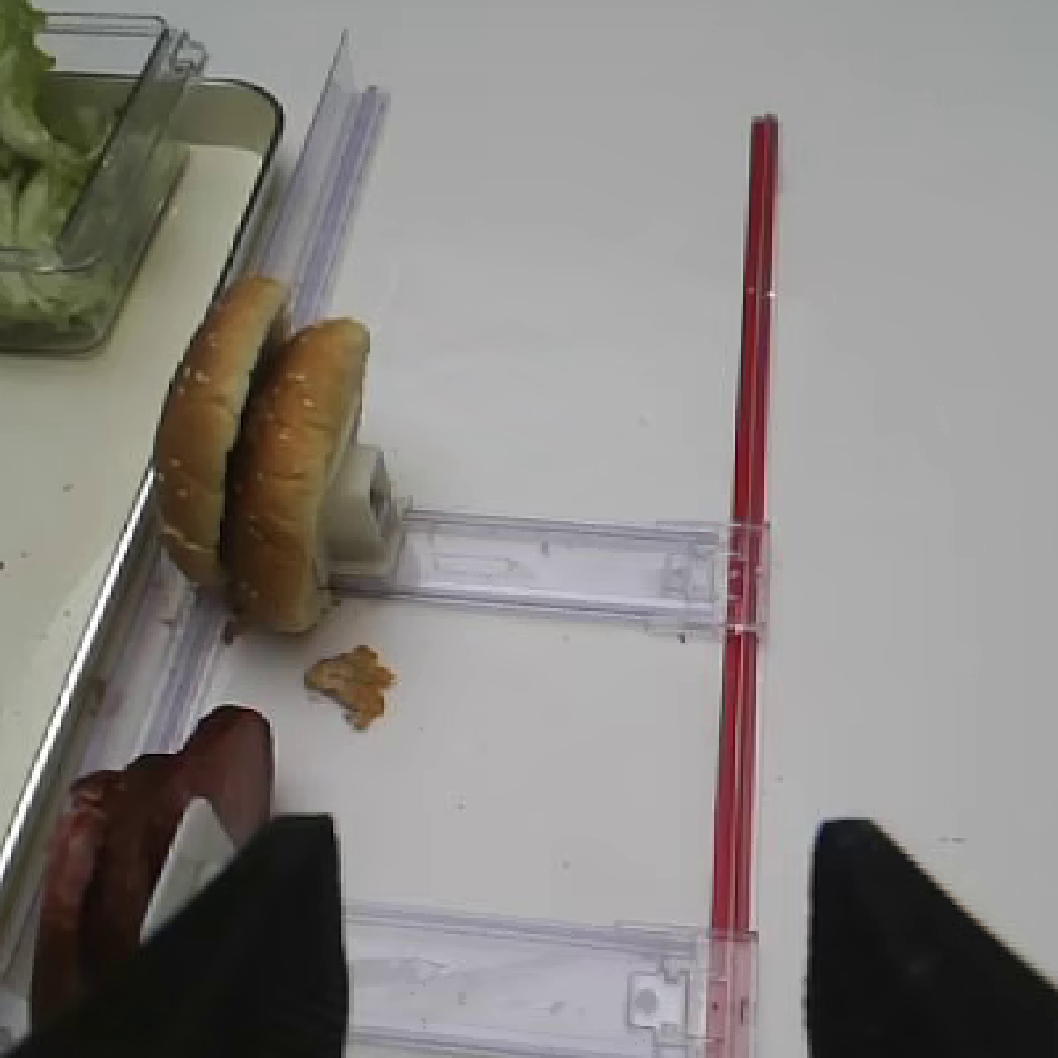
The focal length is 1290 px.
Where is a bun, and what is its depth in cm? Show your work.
Location: (239, 334)
Edges: (176, 565), (242, 278)
Size in the image = sqrt((242 - 176)^2 + (565 - 278)^2) = 294 px
Actual size ≈ 7.8 cm
Distance = focal length * actual size / size in the image = 1290 * 7.8 / 294 = 34.2 cm
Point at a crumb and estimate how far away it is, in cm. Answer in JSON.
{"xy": [350, 678], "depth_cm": 38.0}
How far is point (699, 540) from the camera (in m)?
0.408
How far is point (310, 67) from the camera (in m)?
0.554
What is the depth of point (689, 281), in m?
0.476
